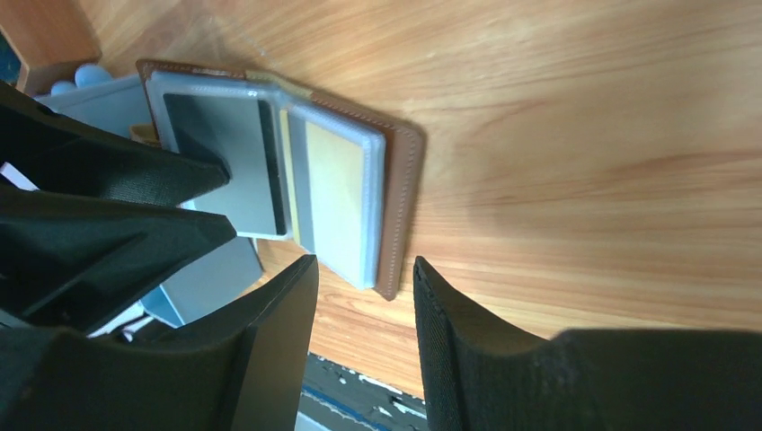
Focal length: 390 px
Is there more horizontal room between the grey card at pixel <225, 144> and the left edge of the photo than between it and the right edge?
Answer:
no
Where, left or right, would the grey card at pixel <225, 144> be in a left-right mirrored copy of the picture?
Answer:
right
